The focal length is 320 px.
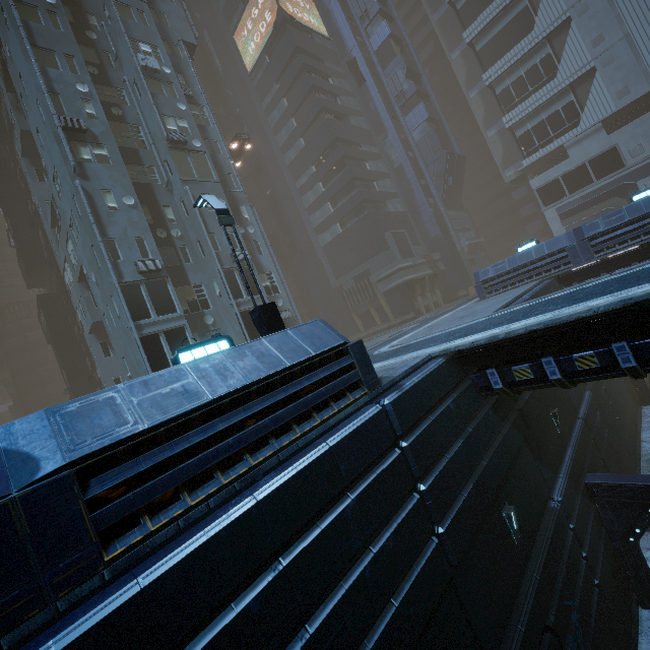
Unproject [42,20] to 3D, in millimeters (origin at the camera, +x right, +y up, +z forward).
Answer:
(-16645, 17900, 19125)

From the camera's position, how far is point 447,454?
7594mm

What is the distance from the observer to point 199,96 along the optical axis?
88.4 ft

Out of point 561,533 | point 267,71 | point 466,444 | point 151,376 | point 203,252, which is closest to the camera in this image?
point 151,376

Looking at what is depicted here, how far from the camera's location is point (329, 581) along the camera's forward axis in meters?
4.77

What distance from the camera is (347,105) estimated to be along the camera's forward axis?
4178 centimetres

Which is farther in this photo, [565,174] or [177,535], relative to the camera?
[565,174]

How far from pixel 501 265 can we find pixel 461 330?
12.9 m

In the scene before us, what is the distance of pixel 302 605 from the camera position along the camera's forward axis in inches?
174

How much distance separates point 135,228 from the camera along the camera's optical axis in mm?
18781

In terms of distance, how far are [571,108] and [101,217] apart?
47.5 metres

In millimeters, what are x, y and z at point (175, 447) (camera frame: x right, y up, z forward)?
(-2056, -1680, 4461)

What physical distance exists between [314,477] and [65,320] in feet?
109

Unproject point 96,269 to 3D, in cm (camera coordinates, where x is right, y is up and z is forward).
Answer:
(-1276, 310, 1819)

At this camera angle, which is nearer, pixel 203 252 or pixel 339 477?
pixel 339 477

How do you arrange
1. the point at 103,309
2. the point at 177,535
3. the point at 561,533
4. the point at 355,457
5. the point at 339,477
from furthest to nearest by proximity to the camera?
the point at 103,309
the point at 561,533
the point at 355,457
the point at 339,477
the point at 177,535

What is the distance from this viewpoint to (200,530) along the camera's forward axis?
4059mm

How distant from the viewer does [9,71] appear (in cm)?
2103

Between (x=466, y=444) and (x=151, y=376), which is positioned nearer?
(x=151, y=376)

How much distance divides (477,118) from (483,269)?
3465cm

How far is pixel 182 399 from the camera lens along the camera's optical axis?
4875 millimetres

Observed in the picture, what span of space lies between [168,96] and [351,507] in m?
28.5

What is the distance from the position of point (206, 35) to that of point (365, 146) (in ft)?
89.0
